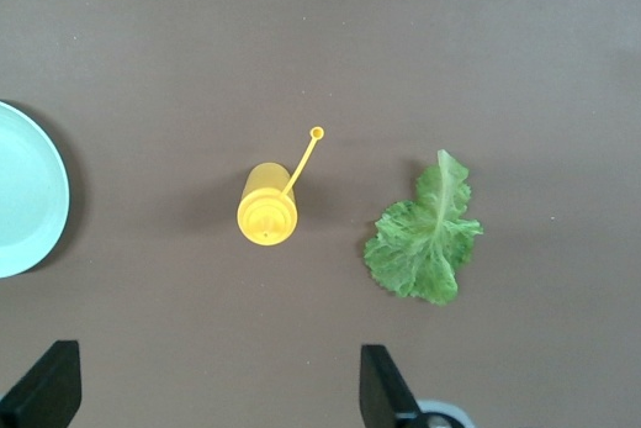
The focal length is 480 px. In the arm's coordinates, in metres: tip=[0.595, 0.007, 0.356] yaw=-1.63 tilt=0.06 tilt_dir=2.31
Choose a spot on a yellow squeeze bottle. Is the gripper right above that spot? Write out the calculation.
Yellow squeeze bottle: pixel (268, 206)
Spot straight below the gripper: (249, 215)
Gap right in the image ≈ 0.015 m
Gap up in the image ≈ 0.007 m
Image right, in the arm's axes = (cos(yaw), sin(yaw)) = (cos(-1.63), sin(-1.63)) = (-0.059, -0.998)
Image up, in the arm's axes = (-sin(yaw), cos(yaw)) = (0.998, -0.059)
Move = gap right × image right + gap up × image up = 0.015 × (-0.059, -0.998) + 0.007 × (0.998, -0.059) = (0.006, -0.015) m
Target = tip + move = (0.595, 0.007) + (0.006, -0.015) = (0.601, -0.008) m
Distance to move = √(0.006² + (-0.015)²) = 0.016 m
Lined up (within 0.02 m)? 0.016 < 0.02, so yes
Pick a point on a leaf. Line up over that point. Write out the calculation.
Leaf: pixel (423, 239)
Spot straight below the gripper: (249, 215)
Gap right in the image ≈ 0.177 m
Gap up in the image ≈ -0.059 m
Image right, in the arm's axes = (cos(yaw), sin(yaw)) = (cos(-1.63), sin(-1.63)) = (-0.059, -0.998)
Image up, in the arm's axes = (-sin(yaw), cos(yaw)) = (0.998, -0.059)
Move = gap right × image right + gap up × image up = 0.177 × (-0.059, -0.998) + (-0.059) × (0.998, -0.059) = (-0.069, -0.173) m
Target = tip + move = (0.595, 0.007) + (-0.069, -0.173) = (0.526, -0.166) m
Distance to move = √((-0.069)² + (-0.173)²) = 0.186 m
Lined up to begin with (within 0.02 m)? 0.186 ≥ 0.02, so no
